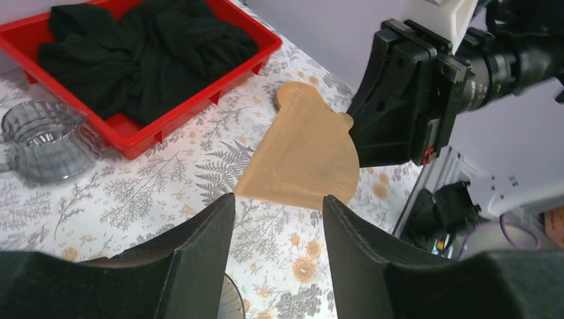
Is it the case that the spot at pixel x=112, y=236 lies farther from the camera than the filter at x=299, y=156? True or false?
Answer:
true
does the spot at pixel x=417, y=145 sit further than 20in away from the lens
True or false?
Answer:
false
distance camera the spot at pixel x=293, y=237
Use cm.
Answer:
50.9cm
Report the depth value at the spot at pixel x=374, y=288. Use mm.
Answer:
66mm
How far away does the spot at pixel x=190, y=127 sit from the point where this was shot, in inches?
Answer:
21.7in
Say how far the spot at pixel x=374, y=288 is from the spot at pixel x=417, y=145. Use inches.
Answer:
7.4in
